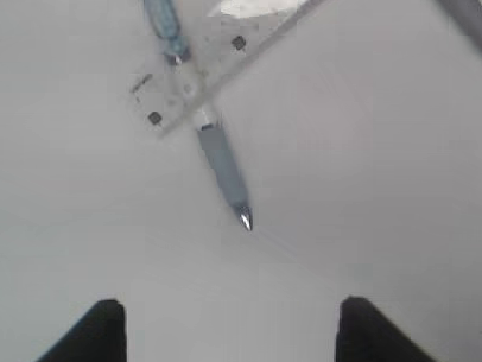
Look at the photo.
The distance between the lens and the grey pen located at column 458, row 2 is 25.5 cm.
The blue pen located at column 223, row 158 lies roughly 15.8 cm from the fingertips.
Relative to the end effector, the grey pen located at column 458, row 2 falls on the right.
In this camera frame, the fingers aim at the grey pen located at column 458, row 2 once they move up.
